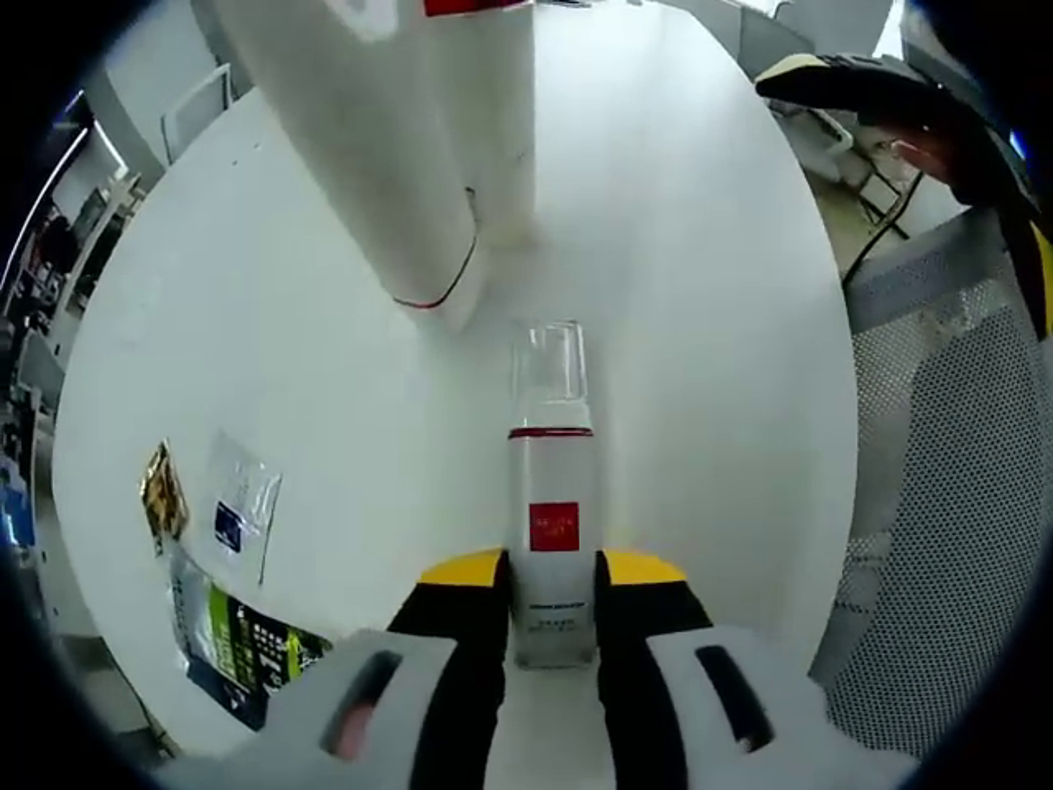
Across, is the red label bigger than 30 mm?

no

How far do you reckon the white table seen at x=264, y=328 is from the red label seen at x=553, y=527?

190 mm

